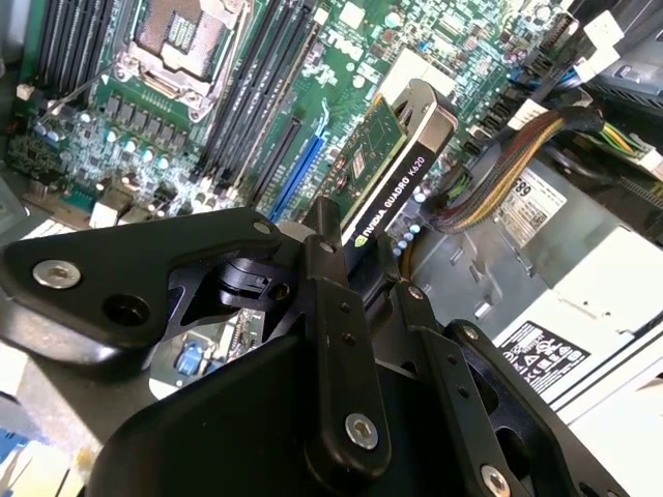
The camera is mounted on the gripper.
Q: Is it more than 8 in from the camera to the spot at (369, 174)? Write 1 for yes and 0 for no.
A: 0
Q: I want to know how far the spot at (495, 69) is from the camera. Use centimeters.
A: 29.0 cm from the camera.
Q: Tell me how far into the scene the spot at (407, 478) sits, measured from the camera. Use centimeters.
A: I'd estimate 6.6 cm.
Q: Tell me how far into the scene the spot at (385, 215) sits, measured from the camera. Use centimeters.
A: Its depth is about 13.3 cm.
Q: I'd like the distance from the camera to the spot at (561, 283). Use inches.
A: Estimated at 8.3 in.
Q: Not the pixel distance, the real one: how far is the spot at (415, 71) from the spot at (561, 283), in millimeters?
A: Close to 171 mm.
